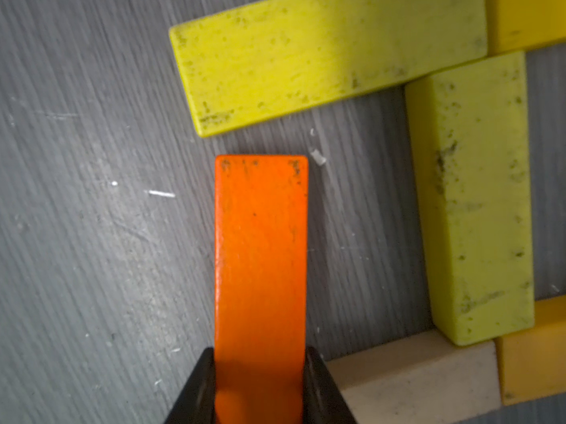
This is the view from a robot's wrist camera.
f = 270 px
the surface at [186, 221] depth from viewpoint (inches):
3.8
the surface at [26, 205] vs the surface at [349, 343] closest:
surface at [26, 205]
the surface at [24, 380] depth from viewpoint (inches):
4.0
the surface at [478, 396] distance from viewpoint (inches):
4.2
